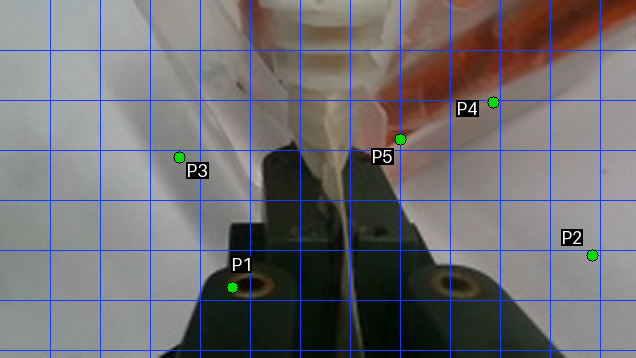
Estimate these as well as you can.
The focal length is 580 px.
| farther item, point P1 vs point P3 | point P3 |
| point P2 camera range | 27.7 centimeters |
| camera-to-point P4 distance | 27.0 centimeters |
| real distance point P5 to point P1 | 20.8 centimeters |
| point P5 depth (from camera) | 27.1 centimeters |
